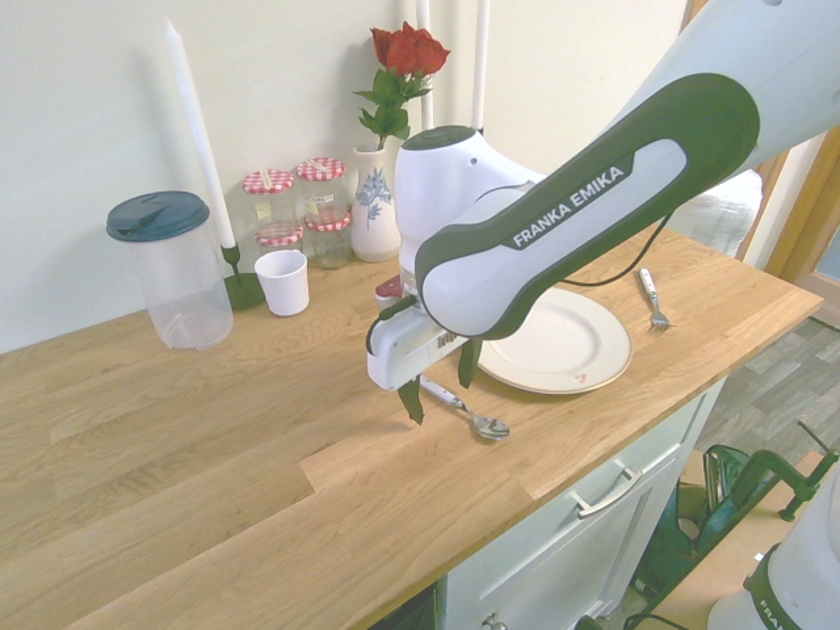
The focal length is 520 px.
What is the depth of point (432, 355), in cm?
58.1
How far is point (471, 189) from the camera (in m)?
0.457
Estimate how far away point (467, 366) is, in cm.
67.0
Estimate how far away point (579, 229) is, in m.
0.328
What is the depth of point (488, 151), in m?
0.452
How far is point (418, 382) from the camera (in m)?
0.599
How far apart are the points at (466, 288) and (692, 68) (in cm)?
18.7
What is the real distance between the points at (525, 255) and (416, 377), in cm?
27.6
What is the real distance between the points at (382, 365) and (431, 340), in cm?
6.5
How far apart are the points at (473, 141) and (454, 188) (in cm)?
4.3
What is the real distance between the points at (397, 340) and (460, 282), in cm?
16.6
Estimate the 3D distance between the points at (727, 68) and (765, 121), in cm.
3.5
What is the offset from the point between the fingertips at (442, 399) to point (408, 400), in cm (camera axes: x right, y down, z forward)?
-4.4, -0.6, -4.8
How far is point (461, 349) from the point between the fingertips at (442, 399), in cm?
7.1
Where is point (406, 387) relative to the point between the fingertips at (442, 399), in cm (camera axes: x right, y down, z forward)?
-4.6, -2.5, -7.1
